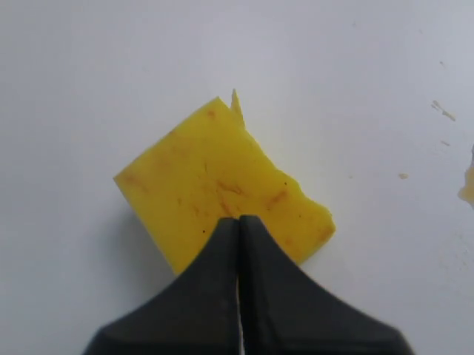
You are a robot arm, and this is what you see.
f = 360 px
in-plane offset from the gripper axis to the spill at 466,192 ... 16 centimetres to the right, then 4 centimetres down
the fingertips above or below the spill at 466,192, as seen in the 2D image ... below
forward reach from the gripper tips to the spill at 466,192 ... 14 centimetres
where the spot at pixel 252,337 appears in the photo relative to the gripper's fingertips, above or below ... below
